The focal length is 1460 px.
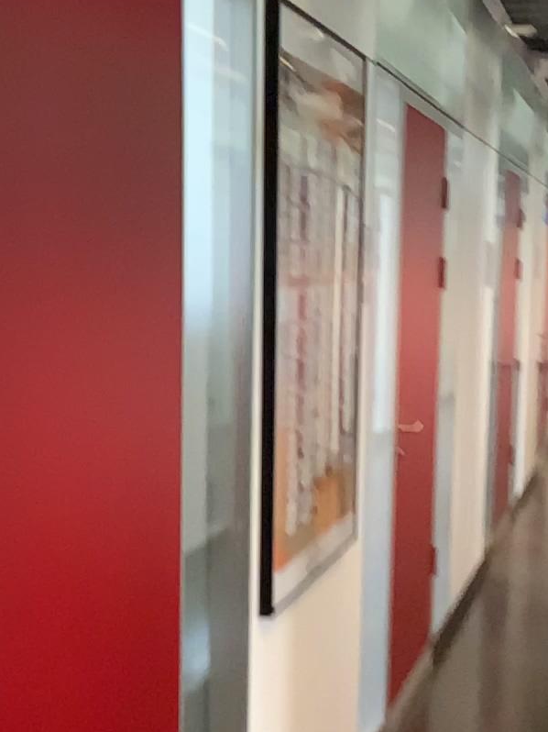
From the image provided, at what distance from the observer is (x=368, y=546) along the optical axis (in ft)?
14.9

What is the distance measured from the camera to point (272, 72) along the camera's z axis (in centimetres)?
317

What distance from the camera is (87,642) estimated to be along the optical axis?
2.25 m

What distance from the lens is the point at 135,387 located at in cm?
241

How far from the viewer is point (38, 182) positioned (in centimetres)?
199

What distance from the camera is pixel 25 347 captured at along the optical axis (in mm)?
1967

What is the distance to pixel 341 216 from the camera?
3.85 meters
